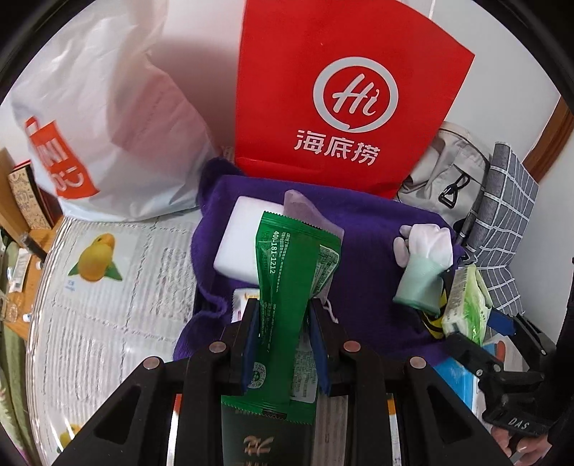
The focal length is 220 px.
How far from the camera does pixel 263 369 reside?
101mm

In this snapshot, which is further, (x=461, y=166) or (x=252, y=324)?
(x=461, y=166)

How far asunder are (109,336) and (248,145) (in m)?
0.255

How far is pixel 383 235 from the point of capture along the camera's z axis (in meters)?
0.280

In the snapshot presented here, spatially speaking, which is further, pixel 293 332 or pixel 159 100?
pixel 159 100

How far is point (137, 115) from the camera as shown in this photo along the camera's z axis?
0.383ft

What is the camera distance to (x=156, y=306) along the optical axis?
18.8cm

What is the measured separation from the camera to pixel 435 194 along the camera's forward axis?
27.2 cm

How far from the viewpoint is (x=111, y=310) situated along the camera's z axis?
0.564 ft

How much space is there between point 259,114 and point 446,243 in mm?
241

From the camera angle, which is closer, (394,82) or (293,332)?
(293,332)

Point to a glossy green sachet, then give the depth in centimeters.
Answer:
(287,287), 11.7 centimeters

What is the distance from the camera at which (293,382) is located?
0.318 feet

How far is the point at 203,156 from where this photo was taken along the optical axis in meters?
0.223

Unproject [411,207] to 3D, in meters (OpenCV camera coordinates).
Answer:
(0.187, -0.061, 0.280)

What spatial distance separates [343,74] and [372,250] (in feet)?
0.678

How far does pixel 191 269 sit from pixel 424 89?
30.7cm

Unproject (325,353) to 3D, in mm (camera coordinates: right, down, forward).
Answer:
(16, 40, 78)
